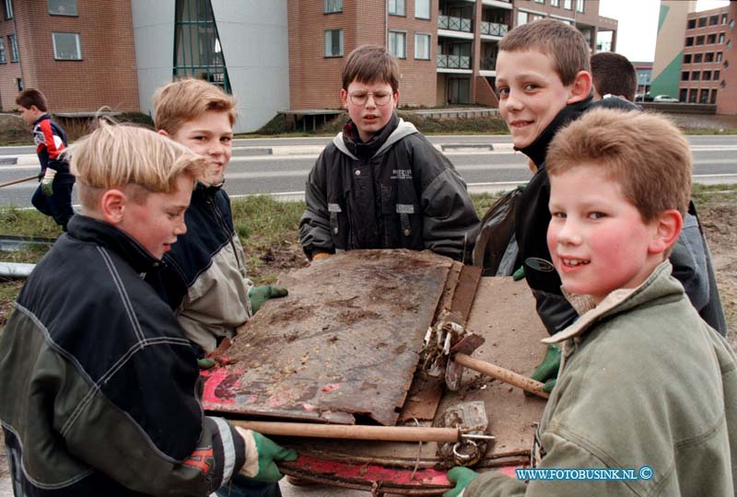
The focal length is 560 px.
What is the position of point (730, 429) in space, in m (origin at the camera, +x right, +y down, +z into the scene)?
(0.74, 0.37, 1.16)

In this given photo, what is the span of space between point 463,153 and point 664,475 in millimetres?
14533

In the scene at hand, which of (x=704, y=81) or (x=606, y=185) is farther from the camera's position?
(x=704, y=81)

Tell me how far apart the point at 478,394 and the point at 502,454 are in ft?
0.99

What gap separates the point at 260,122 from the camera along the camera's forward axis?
26.8 meters

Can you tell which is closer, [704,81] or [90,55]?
[90,55]

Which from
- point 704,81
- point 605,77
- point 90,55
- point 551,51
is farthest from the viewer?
point 704,81

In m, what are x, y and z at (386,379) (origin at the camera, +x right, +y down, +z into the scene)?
(0.06, 0.42, 1.80)

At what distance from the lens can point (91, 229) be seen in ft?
4.75

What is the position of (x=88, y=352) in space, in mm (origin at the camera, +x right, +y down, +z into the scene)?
(-664, 246, 1340)

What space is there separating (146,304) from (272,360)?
0.61 metres

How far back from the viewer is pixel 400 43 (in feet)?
93.9

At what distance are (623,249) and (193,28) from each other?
27.6 m

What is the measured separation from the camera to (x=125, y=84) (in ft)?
88.5

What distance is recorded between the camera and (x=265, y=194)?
27.9 feet

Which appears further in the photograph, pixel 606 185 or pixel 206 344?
pixel 206 344

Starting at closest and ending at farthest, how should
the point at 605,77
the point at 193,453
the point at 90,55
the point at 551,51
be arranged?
1. the point at 193,453
2. the point at 551,51
3. the point at 605,77
4. the point at 90,55

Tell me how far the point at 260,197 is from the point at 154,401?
21.4ft

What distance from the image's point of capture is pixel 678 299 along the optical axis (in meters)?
1.13

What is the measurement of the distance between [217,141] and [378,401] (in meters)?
1.27

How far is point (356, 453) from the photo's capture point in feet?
5.40

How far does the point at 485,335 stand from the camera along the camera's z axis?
222cm

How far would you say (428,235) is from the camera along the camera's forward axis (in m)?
3.07
